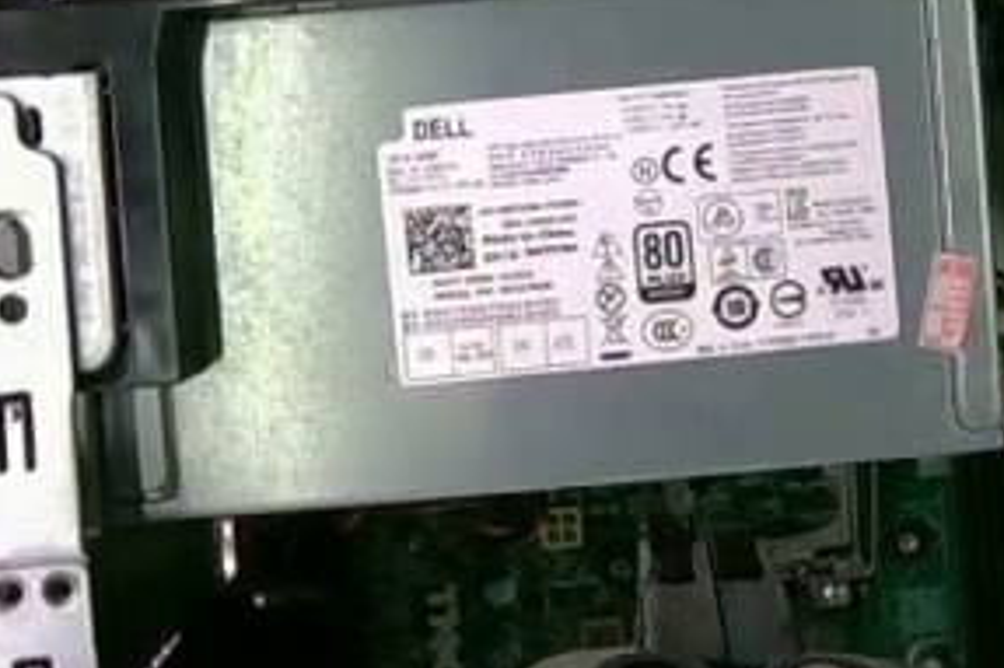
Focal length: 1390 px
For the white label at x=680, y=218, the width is 4.3 centimetres.
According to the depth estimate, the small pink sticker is 21.7 centimetres from the camera.
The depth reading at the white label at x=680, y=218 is 21.5 centimetres.
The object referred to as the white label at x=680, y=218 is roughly 7.7 centimetres long.
